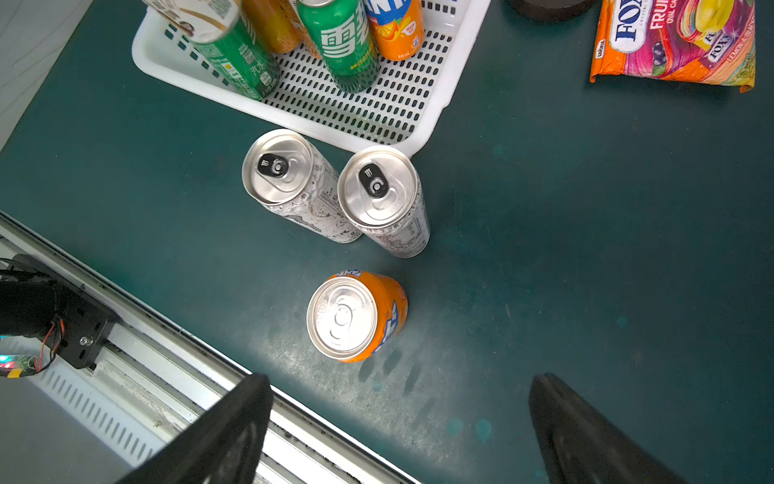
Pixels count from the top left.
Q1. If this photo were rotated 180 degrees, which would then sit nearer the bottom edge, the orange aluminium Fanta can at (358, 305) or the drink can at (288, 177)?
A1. the drink can

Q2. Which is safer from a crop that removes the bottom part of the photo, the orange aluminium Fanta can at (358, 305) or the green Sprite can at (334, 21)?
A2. the green Sprite can

